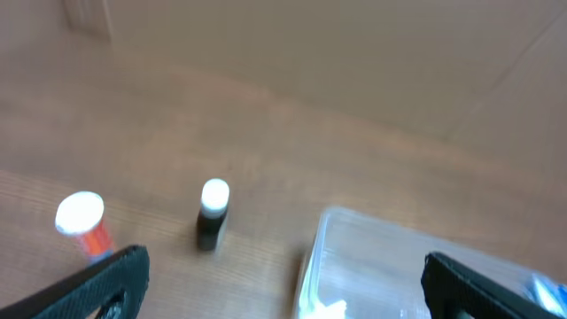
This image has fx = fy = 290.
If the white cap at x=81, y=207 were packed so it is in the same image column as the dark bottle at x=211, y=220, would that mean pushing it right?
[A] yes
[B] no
[A] yes
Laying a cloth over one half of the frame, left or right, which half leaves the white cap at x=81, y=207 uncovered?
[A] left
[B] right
[B] right
